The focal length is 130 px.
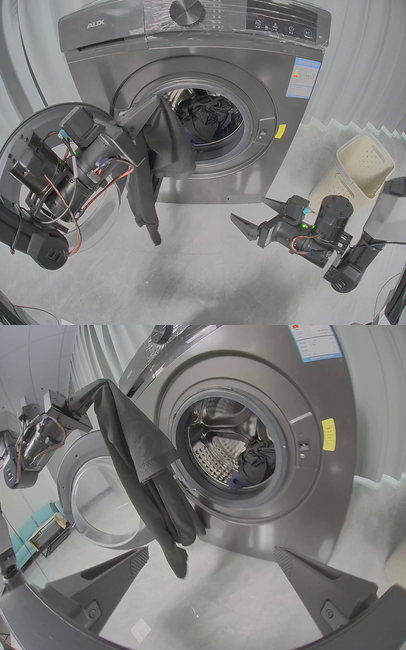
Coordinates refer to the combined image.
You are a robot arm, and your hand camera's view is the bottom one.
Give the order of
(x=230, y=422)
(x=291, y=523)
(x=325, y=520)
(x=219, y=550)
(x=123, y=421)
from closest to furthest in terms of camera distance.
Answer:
(x=123, y=421), (x=325, y=520), (x=291, y=523), (x=230, y=422), (x=219, y=550)

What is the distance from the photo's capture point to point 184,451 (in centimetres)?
41.7

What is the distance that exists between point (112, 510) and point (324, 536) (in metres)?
0.66

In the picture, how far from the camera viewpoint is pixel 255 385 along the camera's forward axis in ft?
0.61

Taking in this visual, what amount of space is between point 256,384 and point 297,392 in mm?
73

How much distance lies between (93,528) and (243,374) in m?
0.64

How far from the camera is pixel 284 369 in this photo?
14.1 cm

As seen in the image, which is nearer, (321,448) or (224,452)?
(321,448)

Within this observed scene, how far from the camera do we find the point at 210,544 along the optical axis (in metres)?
0.68

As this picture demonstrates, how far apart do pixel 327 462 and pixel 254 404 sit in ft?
0.56

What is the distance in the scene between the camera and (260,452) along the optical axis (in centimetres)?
41.7

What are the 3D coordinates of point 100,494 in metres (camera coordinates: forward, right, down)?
(0.391, -0.350, 0.028)

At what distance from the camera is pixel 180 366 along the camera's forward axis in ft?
0.72

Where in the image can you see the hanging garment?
(140, 452)

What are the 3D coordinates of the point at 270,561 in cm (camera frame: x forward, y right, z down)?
(46.5, 26.8, 29.9)

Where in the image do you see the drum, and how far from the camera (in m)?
(229,448), 0.619 m

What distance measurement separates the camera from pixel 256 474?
40.5 centimetres

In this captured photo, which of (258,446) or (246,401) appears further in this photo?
(258,446)

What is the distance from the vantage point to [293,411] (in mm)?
176
